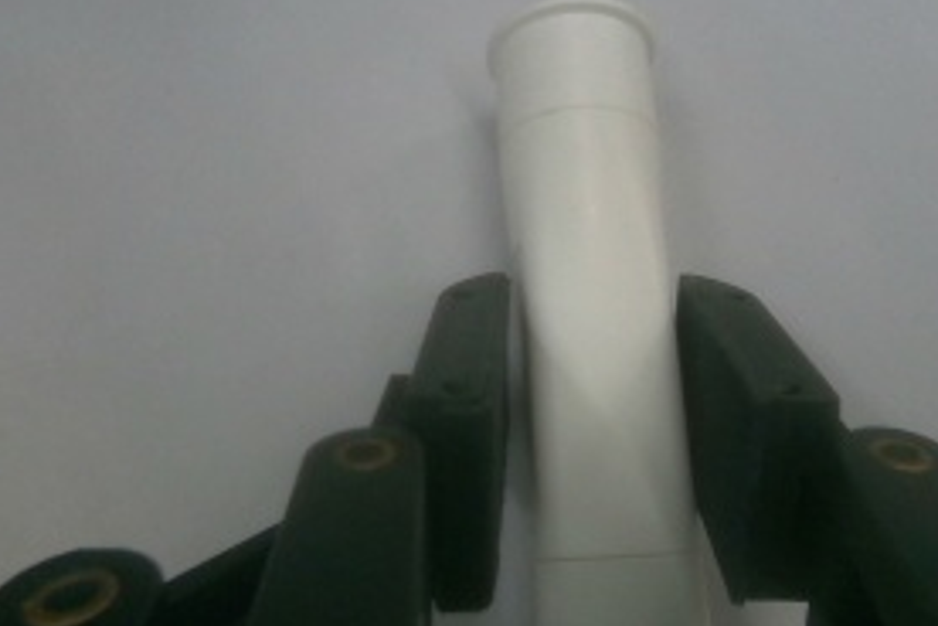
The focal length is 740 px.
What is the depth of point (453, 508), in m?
0.069
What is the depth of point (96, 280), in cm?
11.9
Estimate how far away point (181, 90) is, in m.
0.132
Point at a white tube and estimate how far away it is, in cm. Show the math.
Pixel: (579, 168)
Opposite edges: (533, 338), (671, 327)
Apparent size = √((671 − 533)² + (338 − 327)²) = 138 px
Physical size ≈ 1.5 cm
Distance from the camera = focal length × physical size / apparent size = 740 × 1.5 / 138 = 8.0 cm
